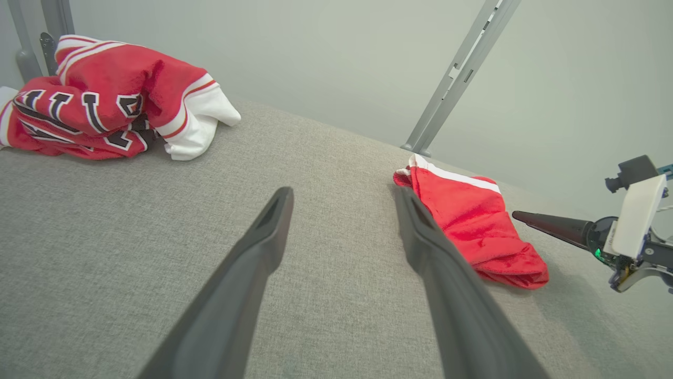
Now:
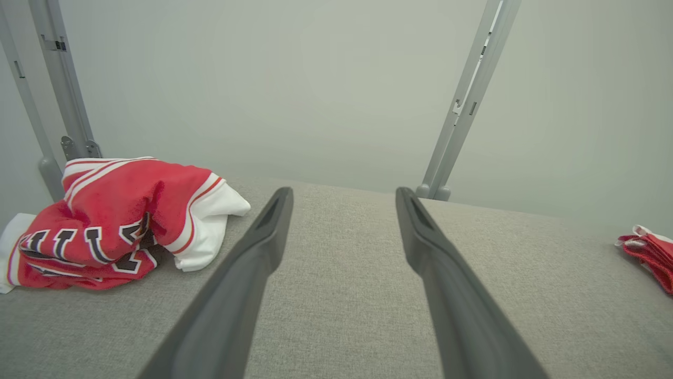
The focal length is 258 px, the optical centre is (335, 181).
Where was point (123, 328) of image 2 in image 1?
[112, 194]
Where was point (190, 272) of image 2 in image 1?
[178, 161]
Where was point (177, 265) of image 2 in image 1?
[168, 150]
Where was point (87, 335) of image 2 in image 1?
[76, 194]
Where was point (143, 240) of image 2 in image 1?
[136, 122]
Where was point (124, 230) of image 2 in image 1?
[121, 100]
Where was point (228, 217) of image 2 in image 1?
[218, 122]
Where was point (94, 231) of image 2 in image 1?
[92, 96]
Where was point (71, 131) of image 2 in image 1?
[52, 29]
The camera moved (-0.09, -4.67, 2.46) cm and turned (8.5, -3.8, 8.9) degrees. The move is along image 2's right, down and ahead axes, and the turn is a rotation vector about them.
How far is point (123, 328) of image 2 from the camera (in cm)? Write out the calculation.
Match in image 1: (112, 194)
Lens distortion: too large to triangulate
Estimated depth: about 19.9 cm
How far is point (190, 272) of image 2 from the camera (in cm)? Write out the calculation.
Match in image 1: (178, 161)
Lens distortion: small
Without the rotation = (178, 161) rotated by (-8.5, 3.8, -8.9) degrees = (201, 222)
Parallax in y = 222 - 272 = -50 px
Pixels from centre = 222 - 181 = 41 px
Depth = (focal length * move down - pixels from centre * move ahead) / parallax = (258 * (-4.67) - 41 * 2.46) / (-50) = (-1204.86 - 100.86) / (-50) = -1305.72 / (-50) = 26.1 cm
